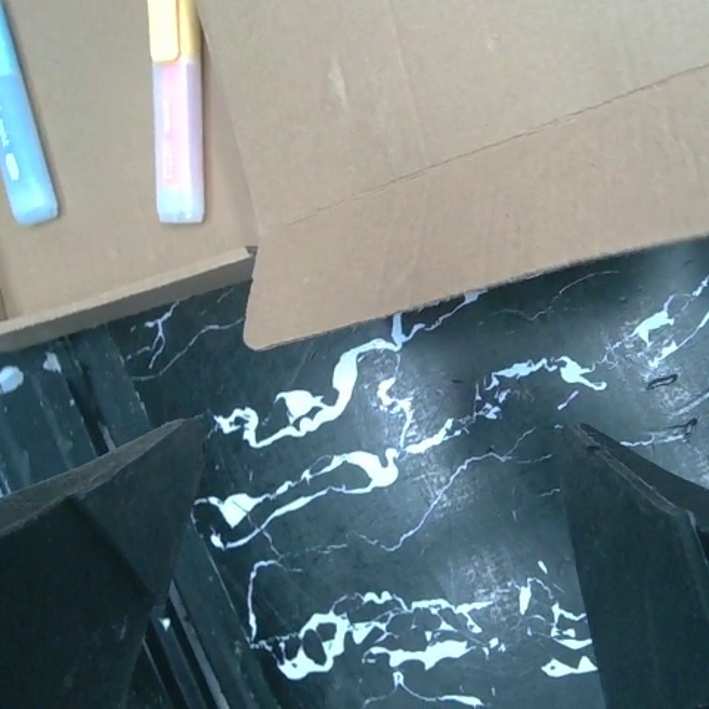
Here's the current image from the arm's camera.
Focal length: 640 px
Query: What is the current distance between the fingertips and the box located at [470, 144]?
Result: approx 102 mm
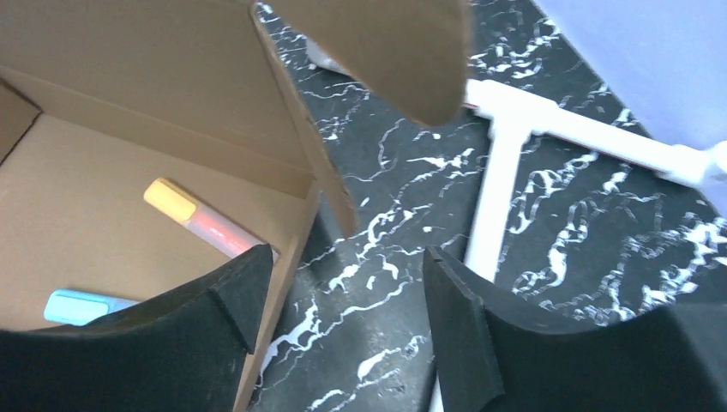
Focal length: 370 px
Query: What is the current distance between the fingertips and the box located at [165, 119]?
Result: approx 169 mm
